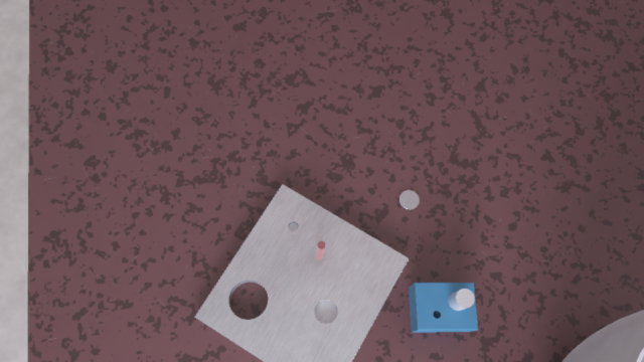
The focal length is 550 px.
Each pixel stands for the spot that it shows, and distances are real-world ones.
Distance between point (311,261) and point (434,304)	5.4 inches
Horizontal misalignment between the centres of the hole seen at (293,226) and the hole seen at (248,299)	3.6 inches
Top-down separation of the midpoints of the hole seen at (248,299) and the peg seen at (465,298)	8.5 inches
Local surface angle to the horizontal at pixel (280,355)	0°
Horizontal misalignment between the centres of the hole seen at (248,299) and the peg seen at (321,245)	3.5 inches
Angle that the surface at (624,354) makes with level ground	89°
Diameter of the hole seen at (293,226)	0.4 inches
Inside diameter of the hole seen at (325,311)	1.0 inches
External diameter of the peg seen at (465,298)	0.7 inches
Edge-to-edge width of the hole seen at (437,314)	0.3 inches
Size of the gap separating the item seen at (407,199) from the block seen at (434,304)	3.5 inches
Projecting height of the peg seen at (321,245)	2.3 inches
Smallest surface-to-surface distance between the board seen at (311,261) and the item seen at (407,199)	2.1 inches
